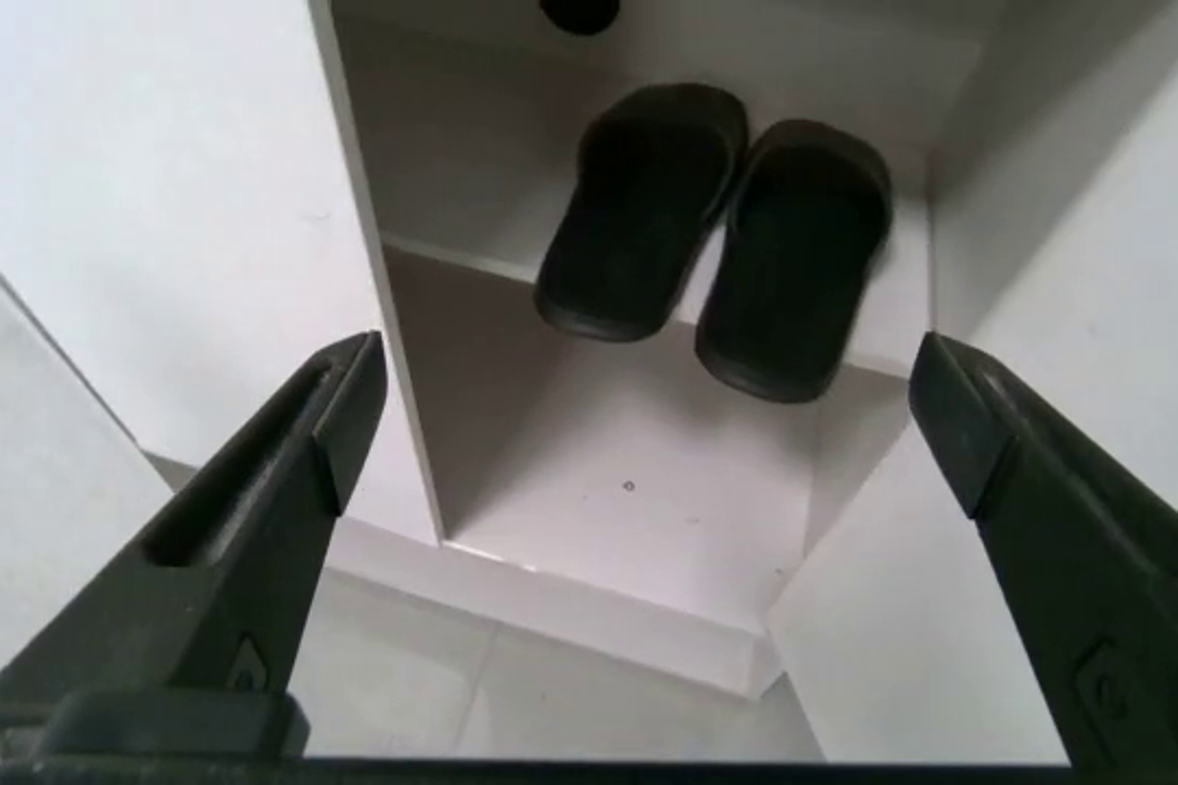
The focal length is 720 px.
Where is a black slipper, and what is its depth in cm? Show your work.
Location: (664, 145)
Edges: (577, 188), (707, 232)
Apparent span = √((707 - 577)² + (232 - 188)²) = 137 px
Physical span ≈ 7.8 cm
Distance from the camera = focal length · physical span / apparent span = 720 · 7.8 / 137 = 41.0 cm
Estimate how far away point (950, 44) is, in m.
0.41
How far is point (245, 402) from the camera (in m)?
0.43
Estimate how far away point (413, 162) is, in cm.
44.7
